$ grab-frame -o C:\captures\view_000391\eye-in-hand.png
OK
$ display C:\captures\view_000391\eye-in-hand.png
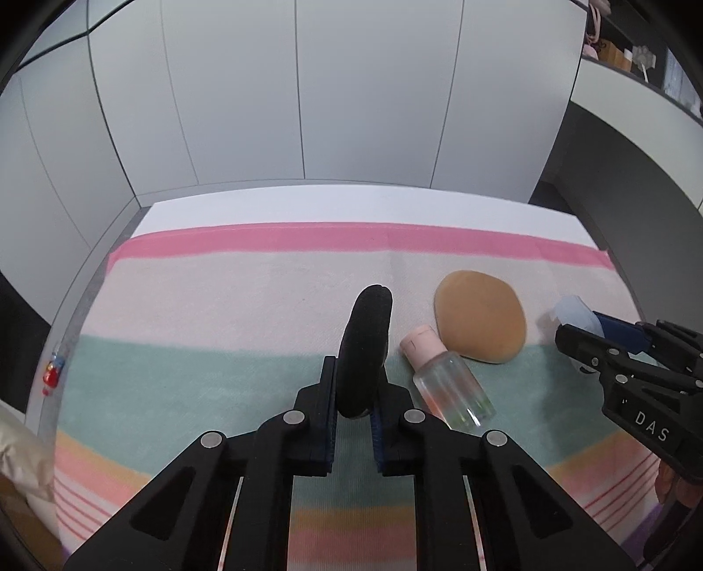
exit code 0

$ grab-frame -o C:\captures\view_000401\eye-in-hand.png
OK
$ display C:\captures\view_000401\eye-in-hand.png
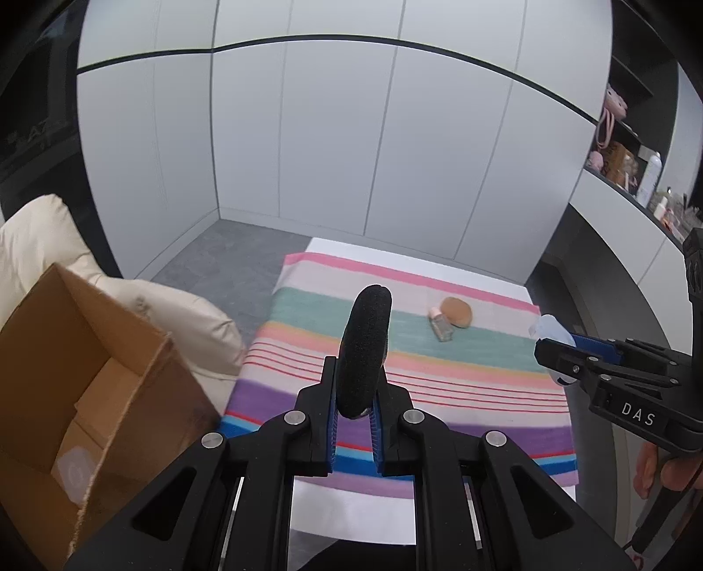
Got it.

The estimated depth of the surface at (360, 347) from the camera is 9.4 centimeters.
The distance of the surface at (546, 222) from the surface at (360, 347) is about 133.0 centimeters.
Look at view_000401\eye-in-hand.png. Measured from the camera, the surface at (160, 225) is 101.6 centimeters away.
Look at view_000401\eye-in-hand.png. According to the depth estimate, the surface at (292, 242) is 135.9 centimeters from the camera.
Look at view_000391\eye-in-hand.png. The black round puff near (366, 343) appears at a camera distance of 9.4 centimeters.
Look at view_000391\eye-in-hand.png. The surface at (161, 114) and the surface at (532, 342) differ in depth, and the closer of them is the surface at (532, 342).
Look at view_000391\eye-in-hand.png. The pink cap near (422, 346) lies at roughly 13.1 centimeters from the camera.
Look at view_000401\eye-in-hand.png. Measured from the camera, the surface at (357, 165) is 109.3 centimeters away.
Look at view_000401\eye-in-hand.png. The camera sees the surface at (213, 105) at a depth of 99.2 centimeters.
